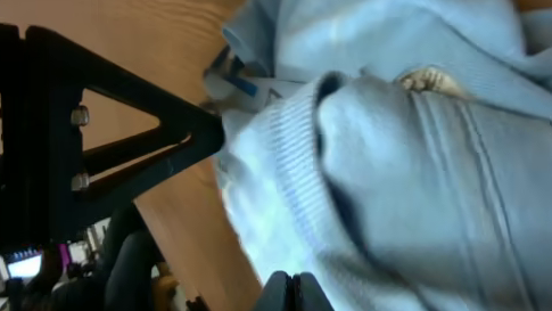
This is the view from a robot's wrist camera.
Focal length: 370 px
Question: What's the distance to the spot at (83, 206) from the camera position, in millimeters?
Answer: I'd say 124 mm.

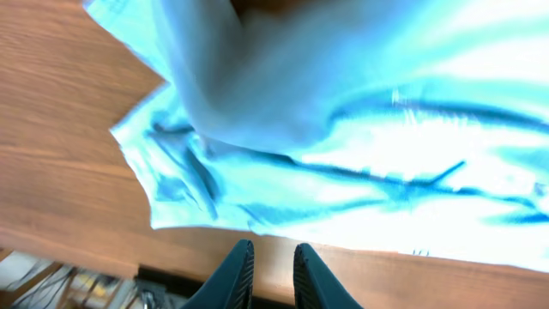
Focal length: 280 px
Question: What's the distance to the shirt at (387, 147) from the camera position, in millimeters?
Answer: I'd say 193 mm.

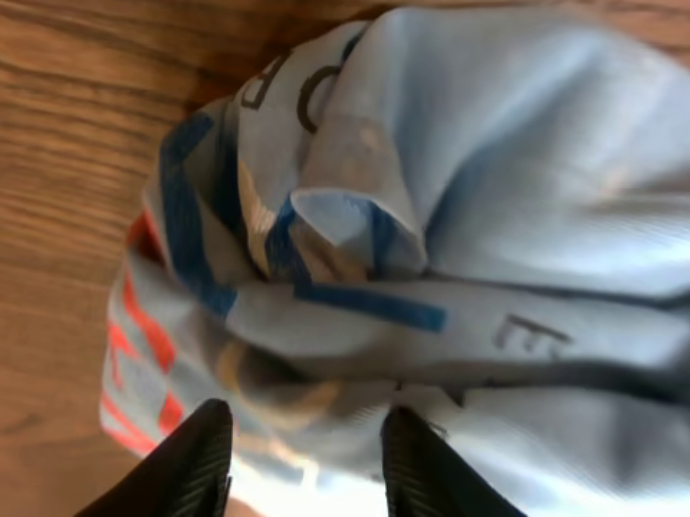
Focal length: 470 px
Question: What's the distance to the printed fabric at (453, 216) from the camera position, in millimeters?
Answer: I'd say 98 mm.

